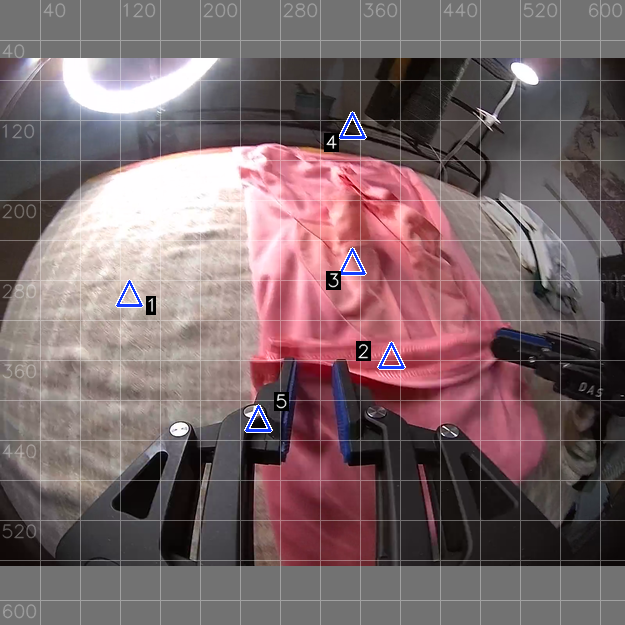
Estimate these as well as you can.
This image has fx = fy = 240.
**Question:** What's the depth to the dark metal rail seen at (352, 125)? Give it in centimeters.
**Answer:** Depth: 82.2cm.

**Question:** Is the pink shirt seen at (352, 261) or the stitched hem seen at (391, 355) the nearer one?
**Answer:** Closer: the stitched hem

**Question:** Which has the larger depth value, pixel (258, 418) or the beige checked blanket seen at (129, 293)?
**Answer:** The beige checked blanket seen at (129, 293) is the farther one.

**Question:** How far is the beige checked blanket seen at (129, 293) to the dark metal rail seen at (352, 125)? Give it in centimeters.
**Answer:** That's roughly 107.7cm.

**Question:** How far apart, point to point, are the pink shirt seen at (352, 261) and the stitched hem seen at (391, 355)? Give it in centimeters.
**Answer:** Just about 7.8cm.

